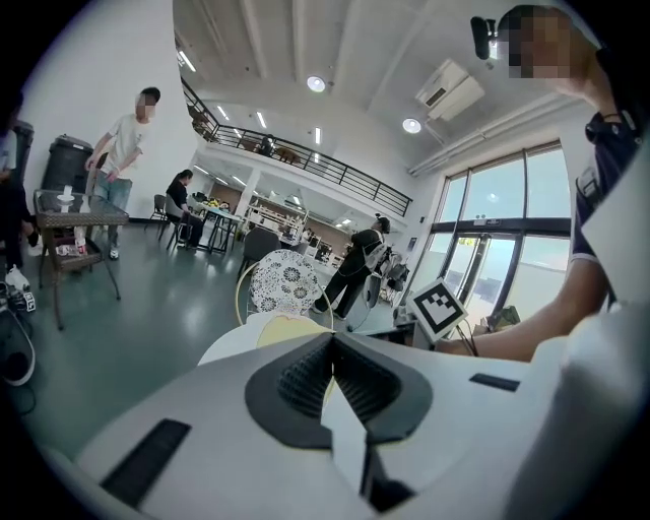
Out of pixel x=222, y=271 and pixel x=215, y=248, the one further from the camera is pixel x=215, y=248.
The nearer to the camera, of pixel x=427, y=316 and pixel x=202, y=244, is pixel x=427, y=316.
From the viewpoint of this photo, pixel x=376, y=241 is 181 centimetres away.
